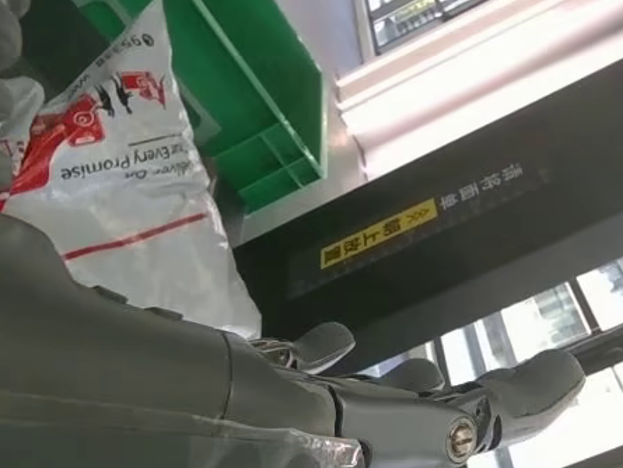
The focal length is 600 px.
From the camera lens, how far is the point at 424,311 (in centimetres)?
37.3

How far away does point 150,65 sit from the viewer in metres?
0.36

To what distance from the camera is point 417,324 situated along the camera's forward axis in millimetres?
376

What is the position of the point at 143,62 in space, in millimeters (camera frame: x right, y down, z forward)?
(-91, -96, 356)

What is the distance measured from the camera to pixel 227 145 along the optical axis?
654 mm

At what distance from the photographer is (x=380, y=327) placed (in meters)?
0.38

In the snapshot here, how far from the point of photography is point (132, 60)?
13.93 inches

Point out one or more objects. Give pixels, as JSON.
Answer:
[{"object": "package", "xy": [111, 187]}, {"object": "box", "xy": [238, 58]}]

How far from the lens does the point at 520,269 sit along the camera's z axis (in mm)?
353

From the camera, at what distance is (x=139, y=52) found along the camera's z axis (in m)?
0.35
